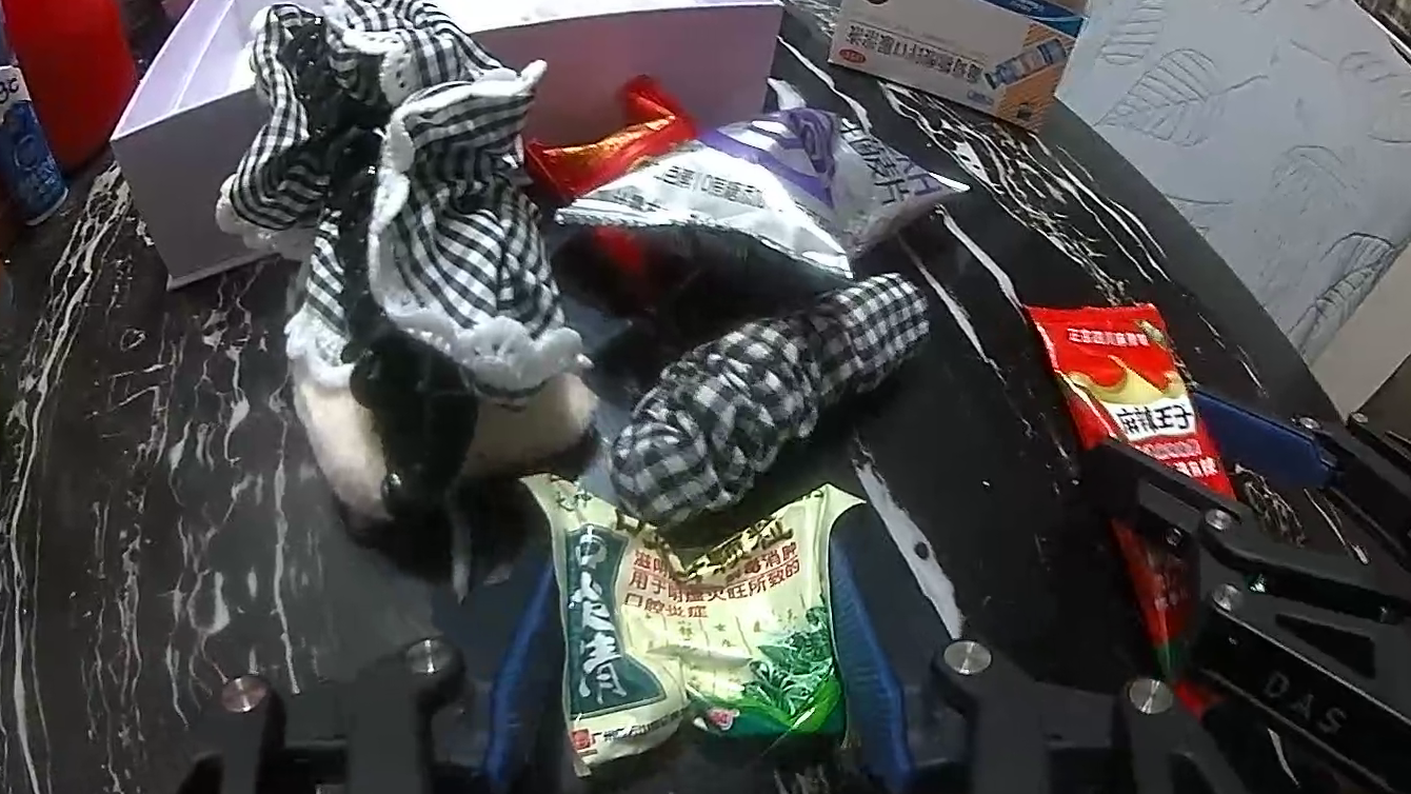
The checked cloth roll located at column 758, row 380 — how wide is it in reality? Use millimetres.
Around 28 mm
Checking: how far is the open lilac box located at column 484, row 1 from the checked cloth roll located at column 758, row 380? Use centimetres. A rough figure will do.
Around 30 cm
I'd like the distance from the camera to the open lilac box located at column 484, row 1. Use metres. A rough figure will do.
Around 0.31 m
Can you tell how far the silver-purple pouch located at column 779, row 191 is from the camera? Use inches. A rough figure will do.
Around 5 in
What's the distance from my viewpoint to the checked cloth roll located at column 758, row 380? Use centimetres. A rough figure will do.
Around 13 cm
